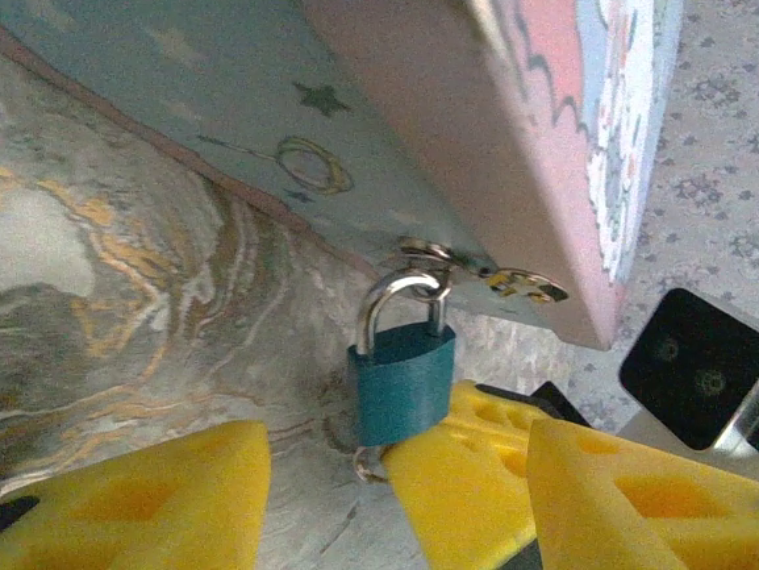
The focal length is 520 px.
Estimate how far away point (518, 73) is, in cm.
5.4
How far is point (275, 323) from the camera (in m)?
0.136
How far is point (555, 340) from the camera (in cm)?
48.2
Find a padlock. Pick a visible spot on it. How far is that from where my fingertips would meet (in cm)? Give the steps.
Where the fingertips would meet: pixel (397, 449), depth ≈ 9.3 cm
Padlock: pixel (403, 365), depth ≈ 11.2 cm
Forward = object depth − fingertip depth = 11.2 − 9.3 = 1.9 cm
Right of the fingertips ≈ 0.1 cm
Down from the fingertips ≈ -1.1 cm
Total distance = √(forward² + right² + down²) = √(1.9² + 0.1² + (-1.1)²) = 2.2 cm
